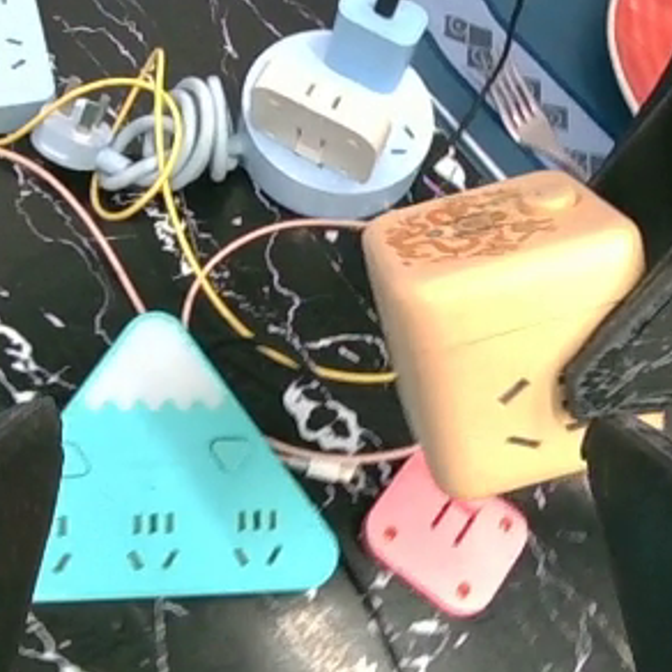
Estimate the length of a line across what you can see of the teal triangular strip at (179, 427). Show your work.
Real span ~ 11.4 cm
Edges: (174, 317), (187, 598)
Apparent span = sqrt((187 - 174)**2 + (598 - 317)**2) = 281 px
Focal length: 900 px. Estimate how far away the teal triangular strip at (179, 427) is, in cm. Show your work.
Distance = focal length * real span / apparent span = 900 * 11.4 / 281 = 36.5 cm
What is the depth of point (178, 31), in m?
0.497
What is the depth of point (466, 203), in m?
0.225
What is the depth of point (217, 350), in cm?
43.0
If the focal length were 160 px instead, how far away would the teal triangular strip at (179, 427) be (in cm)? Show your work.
Distance = focal length * real span / apparent span = 160 * 11.4 / 281 = 6.5 cm
